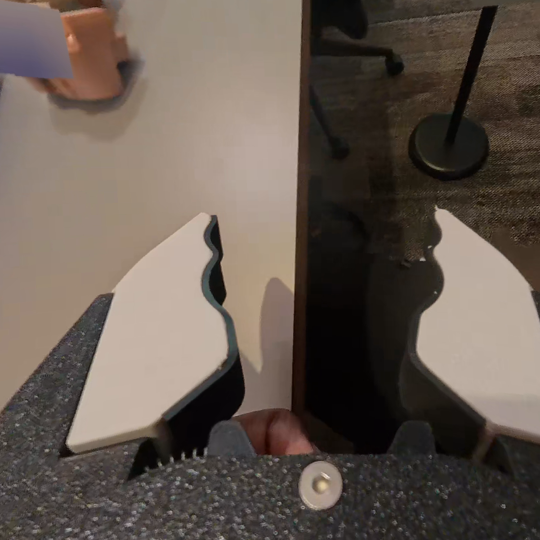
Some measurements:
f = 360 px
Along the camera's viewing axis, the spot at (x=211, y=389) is 7 cm out.
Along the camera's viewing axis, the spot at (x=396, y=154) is 109 cm out.
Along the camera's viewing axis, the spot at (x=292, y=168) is 21 cm out.
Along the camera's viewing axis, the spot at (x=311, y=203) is 112 cm out.
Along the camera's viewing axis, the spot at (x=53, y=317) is 23 cm out.
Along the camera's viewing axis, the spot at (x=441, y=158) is 101 cm out.
